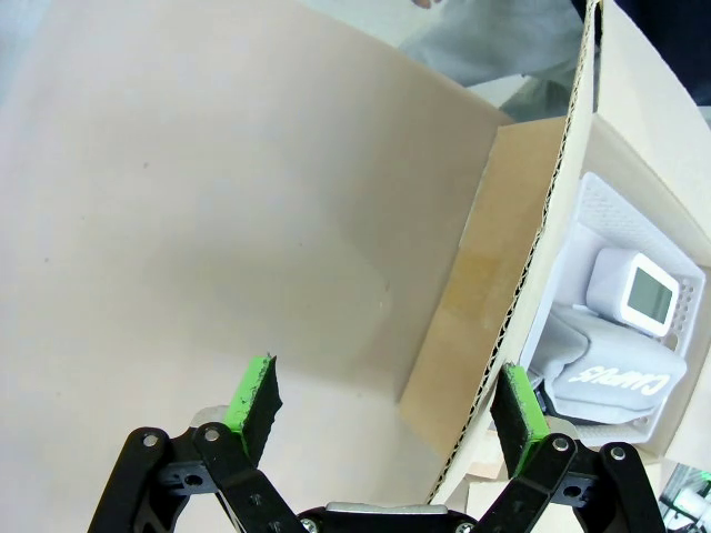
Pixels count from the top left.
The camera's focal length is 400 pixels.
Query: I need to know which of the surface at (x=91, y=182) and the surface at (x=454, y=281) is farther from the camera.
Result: the surface at (x=454, y=281)
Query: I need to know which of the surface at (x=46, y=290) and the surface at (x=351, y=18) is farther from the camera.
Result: the surface at (x=351, y=18)
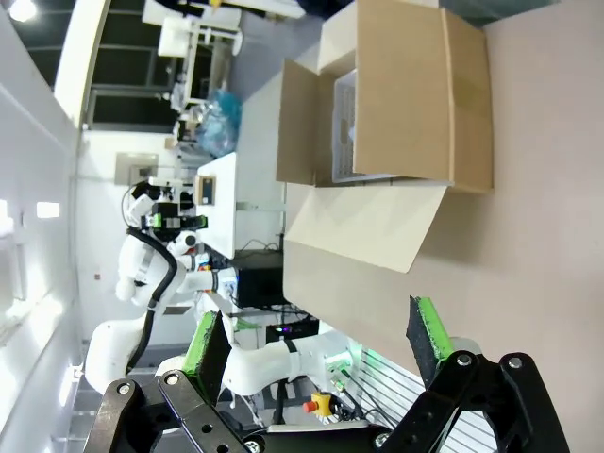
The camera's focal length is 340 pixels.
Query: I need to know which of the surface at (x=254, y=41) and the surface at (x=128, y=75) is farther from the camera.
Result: the surface at (x=128, y=75)
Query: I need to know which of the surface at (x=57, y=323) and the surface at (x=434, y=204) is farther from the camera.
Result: the surface at (x=57, y=323)
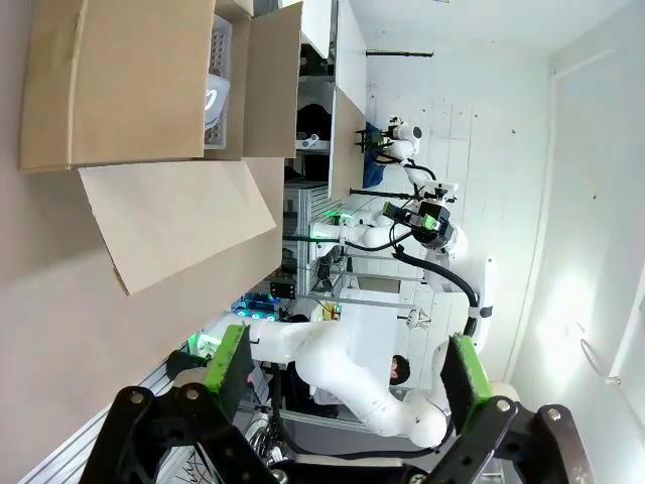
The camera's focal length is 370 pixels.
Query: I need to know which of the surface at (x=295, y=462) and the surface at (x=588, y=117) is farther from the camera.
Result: the surface at (x=588, y=117)
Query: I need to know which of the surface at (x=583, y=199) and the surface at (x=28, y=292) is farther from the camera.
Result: the surface at (x=583, y=199)
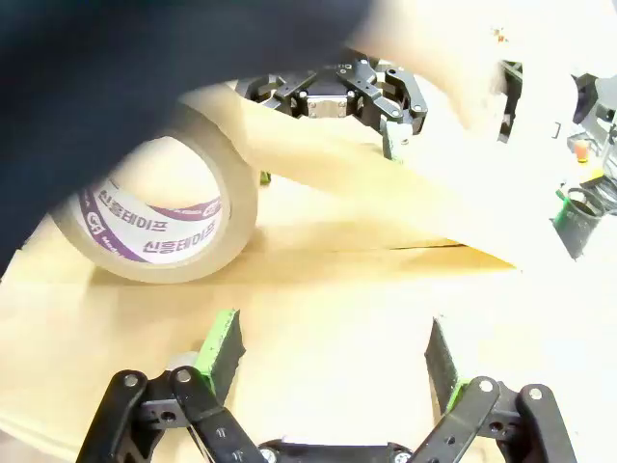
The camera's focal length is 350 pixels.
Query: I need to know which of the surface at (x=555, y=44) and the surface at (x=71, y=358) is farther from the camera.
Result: the surface at (x=555, y=44)
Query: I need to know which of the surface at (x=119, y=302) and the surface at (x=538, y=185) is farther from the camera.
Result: the surface at (x=538, y=185)
